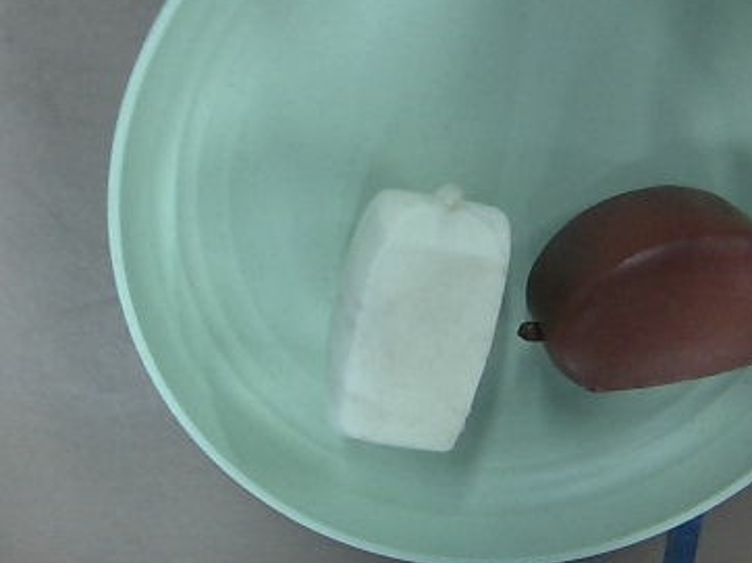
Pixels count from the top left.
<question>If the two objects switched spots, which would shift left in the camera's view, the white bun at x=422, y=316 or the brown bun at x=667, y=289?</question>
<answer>the brown bun</answer>
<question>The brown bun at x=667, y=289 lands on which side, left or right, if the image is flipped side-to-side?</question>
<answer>left</answer>
